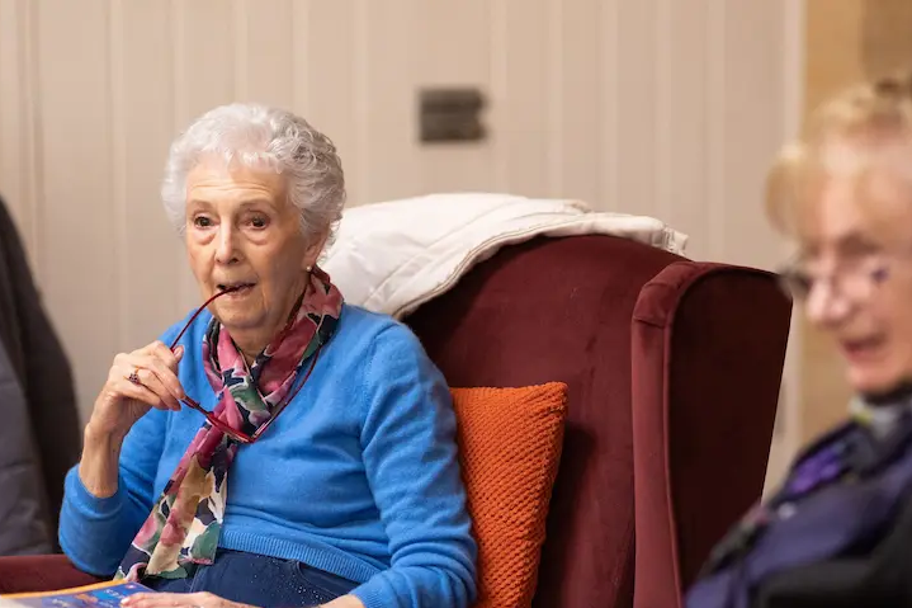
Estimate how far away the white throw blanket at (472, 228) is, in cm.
349.8
